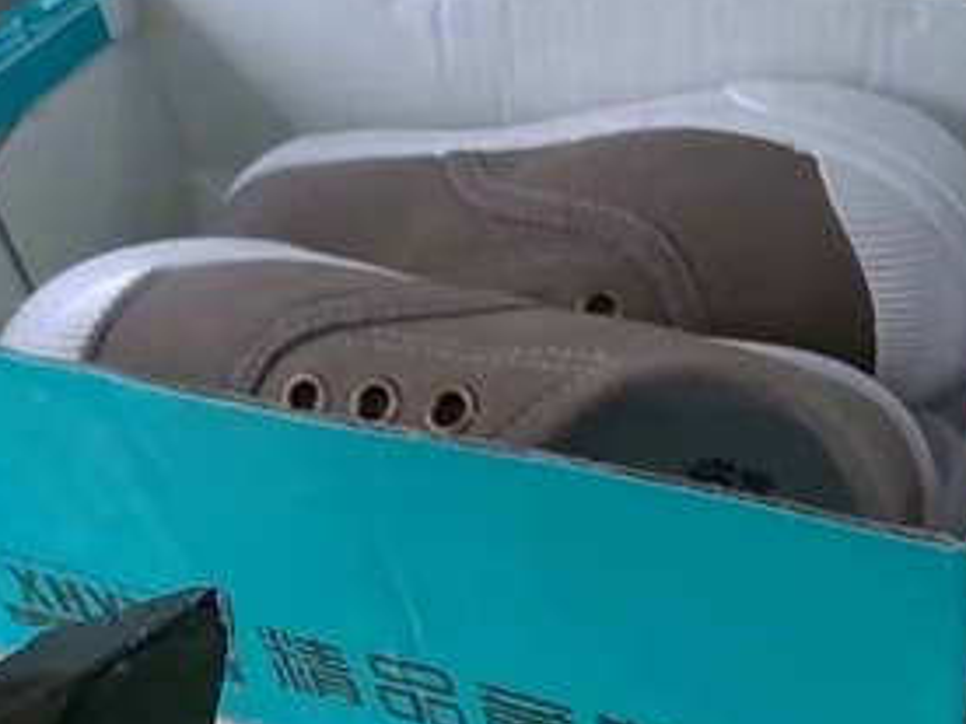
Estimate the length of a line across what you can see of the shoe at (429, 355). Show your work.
Actual span ≈ 13.6 cm
Edges: (54, 281), (936, 457)
Span in pixels = √((936 - 54)² + (457 - 281)²) = 899 px
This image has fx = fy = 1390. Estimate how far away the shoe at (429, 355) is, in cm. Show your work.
Distance from the camera = focal length · actual span / span in pixels = 1390 · 13.6 / 899 = 21.0 cm
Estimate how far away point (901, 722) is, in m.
0.16
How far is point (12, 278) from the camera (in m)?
0.26
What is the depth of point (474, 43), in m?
0.26
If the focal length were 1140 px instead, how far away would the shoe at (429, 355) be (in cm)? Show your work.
Distance from the camera = focal length · actual span / span in pixels = 1140 · 13.6 / 899 = 17.2 cm
